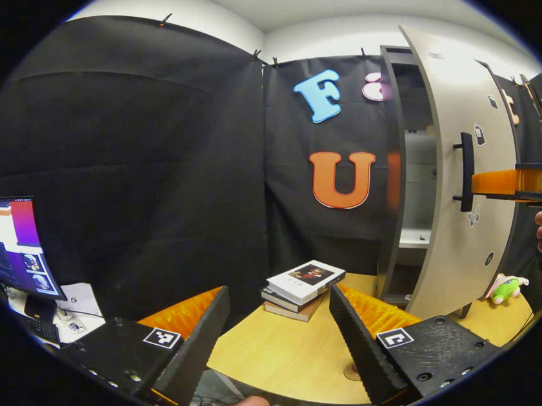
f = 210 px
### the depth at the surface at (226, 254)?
It's about 0.902 meters away.

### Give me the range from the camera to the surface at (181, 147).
Roughly 0.714 meters from the viewpoint.

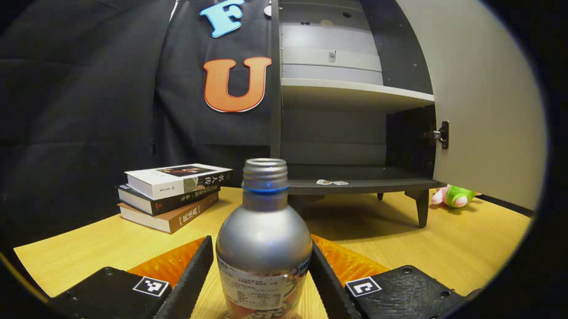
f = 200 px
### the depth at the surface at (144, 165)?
It's about 0.689 meters away.

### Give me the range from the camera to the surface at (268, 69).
Roughly 0.738 meters from the viewpoint.

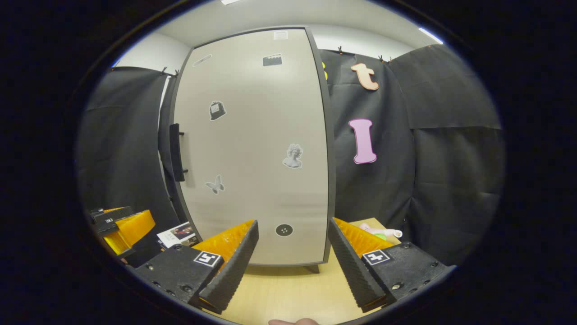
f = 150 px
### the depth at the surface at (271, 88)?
It's about 0.272 meters away.

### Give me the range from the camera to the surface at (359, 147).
Roughly 0.856 meters from the viewpoint.

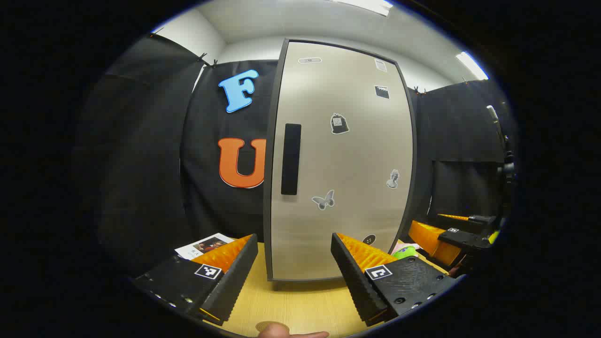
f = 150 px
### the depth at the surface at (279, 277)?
It's about 0.316 meters away.

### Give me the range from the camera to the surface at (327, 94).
Roughly 0.289 meters from the viewpoint.

